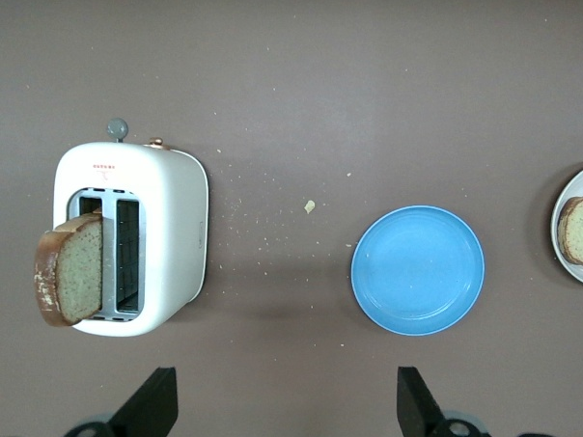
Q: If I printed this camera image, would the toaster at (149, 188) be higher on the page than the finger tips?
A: yes
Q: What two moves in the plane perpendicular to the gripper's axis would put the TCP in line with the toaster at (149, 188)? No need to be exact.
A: 17cm to the left / 9cm up
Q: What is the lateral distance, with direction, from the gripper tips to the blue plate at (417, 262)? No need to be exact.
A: 17cm to the right
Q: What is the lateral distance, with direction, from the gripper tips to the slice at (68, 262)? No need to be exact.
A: 23cm to the left
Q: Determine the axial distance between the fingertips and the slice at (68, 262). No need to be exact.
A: about 20cm
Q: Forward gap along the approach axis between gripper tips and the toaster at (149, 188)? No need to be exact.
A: about 25cm
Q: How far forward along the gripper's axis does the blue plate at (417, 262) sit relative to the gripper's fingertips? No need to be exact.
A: about 41cm
